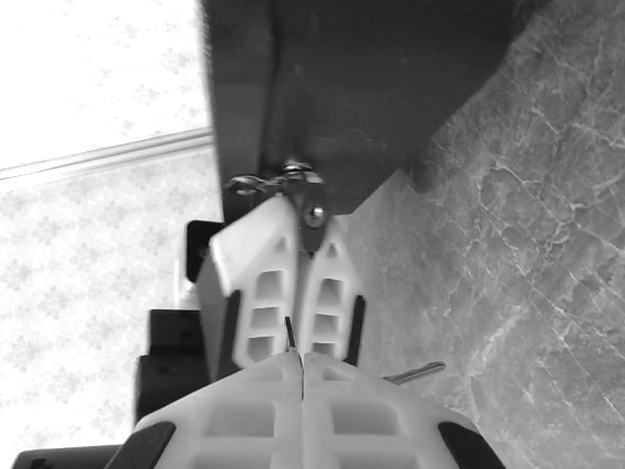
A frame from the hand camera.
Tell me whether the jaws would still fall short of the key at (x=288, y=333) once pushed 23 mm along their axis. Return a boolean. true
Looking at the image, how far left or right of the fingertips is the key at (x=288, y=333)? 7 mm to the left
